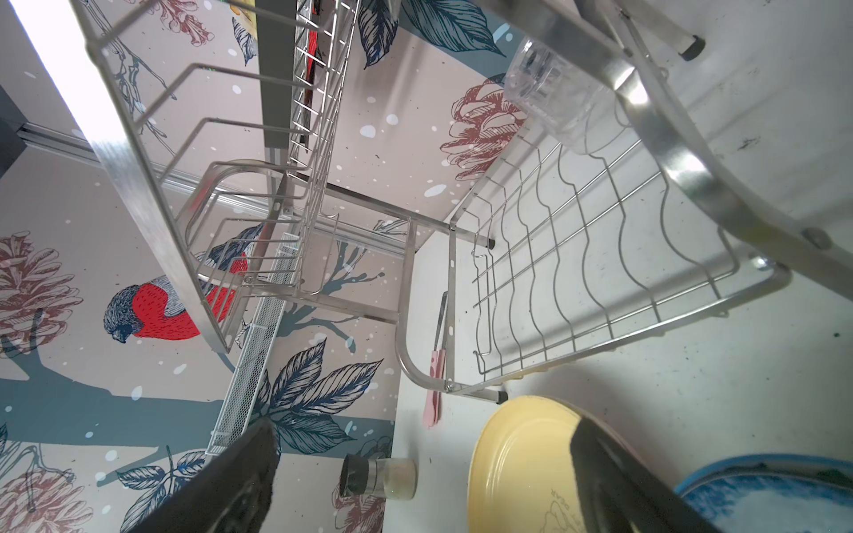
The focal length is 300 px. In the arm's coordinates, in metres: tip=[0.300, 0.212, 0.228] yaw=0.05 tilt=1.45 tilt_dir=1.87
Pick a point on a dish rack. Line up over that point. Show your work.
Dish rack: at (552, 212)
Where the gripper would land: (787, 498)
Gap right in the picture ≈ -0.031 m
Gap up in the picture ≈ 0.285 m
Picture right, in the arm's axes = (cos(yaw), sin(yaw)) = (cos(0.05), sin(0.05)) = (0.999, 0.050)
Picture up, in the arm's axes = (-sin(yaw), cos(yaw)) = (-0.050, 0.999)
Move = gap right × picture right + gap up × picture up = -0.031 × (0.999, 0.050) + 0.285 × (-0.050, 0.999) = (-0.045, 0.283) m
Goal = tip + move = (0.300, 0.212) + (-0.045, 0.283) = (0.255, 0.495) m
Length of the move = √((-0.045)² + 0.283²) = 0.287 m
Lined up before the move (within 0.02 m)? 0.287 ≥ 0.02, so no
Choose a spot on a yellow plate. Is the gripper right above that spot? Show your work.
Yellow plate: at (522, 485)
Where the gripper would land: (787, 498)
Gap right in the picture ≈ -0.176 m
Gap up in the picture ≈ 0.039 m
Picture right, in the arm's axes = (cos(yaw), sin(yaw)) = (cos(0.05), sin(0.05)) = (0.999, 0.050)
Picture up, in the arm's axes = (-sin(yaw), cos(yaw)) = (-0.050, 0.999)
Move = gap right × picture right + gap up × picture up = -0.176 × (0.999, 0.050) + 0.039 × (-0.050, 0.999) = (-0.178, 0.030) m
Goal = tip + move = (0.300, 0.212) + (-0.178, 0.030) = (0.122, 0.242) m
Length of the move = √((-0.178)² + 0.030²) = 0.181 m
Lined up (within 0.02 m)? 0.181 ≥ 0.02, so no
